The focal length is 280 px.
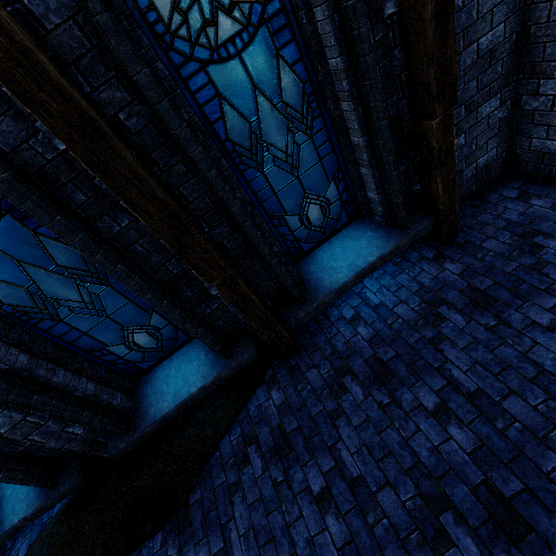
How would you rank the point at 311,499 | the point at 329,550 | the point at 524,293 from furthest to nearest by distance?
the point at 524,293, the point at 311,499, the point at 329,550

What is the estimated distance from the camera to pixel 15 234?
8.87 ft

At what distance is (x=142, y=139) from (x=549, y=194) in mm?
5108

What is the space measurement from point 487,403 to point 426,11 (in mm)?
3582

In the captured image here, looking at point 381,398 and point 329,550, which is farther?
point 381,398

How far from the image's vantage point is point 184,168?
2605 mm

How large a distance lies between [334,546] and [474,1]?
217 inches

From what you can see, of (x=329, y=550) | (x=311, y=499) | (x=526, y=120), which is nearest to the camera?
(x=329, y=550)

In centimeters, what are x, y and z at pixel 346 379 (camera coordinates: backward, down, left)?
(-353, 129, -87)

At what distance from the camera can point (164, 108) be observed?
2.08m

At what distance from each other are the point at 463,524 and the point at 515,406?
114cm

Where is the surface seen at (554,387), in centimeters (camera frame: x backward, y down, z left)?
(-259, 102, -258)

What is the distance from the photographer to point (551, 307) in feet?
9.83

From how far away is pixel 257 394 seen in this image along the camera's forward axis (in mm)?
3975

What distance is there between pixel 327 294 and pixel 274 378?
1449 mm

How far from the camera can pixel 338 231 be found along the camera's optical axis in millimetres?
4246

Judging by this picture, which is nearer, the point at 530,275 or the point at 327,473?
the point at 327,473

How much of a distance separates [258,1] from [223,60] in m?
0.56

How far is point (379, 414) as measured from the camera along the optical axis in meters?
3.11

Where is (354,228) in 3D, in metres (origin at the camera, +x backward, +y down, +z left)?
(-4.18, -0.74, -1.14)

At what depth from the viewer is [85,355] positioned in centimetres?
370

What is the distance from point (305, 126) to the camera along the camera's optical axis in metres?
3.22

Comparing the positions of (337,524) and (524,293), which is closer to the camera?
(337,524)
